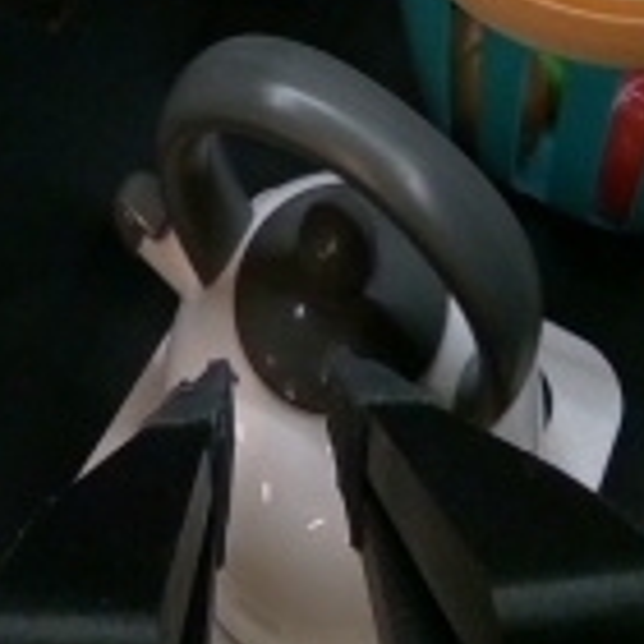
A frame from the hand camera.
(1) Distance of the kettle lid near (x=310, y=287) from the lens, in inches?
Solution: Roughly 7.3 in from the viewpoint.
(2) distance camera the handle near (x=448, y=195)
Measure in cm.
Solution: It's 14.9 cm away.
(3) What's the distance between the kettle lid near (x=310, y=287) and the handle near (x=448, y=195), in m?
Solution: Roughly 0.048 m in a straight line.
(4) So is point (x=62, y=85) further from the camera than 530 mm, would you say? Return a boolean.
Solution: false
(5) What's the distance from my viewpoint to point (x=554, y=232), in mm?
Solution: Around 328 mm.
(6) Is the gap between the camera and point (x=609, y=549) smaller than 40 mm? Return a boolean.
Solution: false
